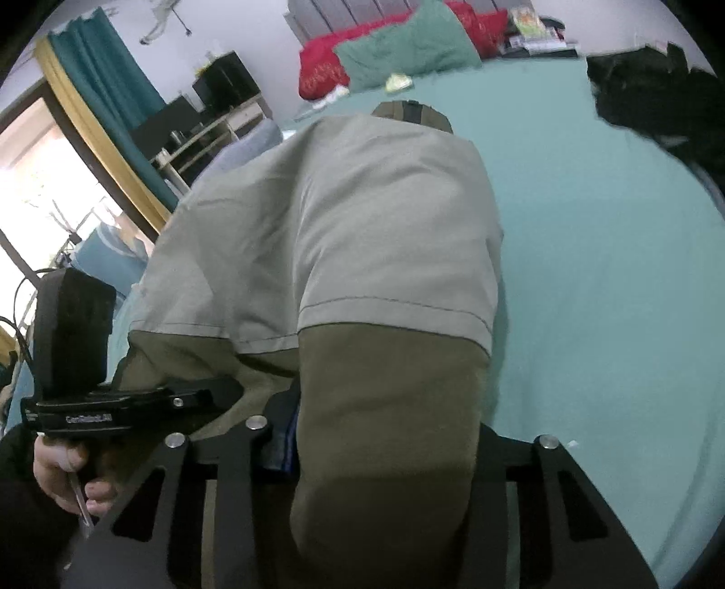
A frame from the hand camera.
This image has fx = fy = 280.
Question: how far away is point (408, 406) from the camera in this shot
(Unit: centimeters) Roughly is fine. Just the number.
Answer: 6

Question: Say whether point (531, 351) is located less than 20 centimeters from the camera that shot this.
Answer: Yes.

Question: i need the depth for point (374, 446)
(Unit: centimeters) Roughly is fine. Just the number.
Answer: 6

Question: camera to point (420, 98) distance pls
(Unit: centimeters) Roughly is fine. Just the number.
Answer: 54

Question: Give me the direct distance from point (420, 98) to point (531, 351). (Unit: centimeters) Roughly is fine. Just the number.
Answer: 67

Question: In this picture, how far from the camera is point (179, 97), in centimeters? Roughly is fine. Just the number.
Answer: 127

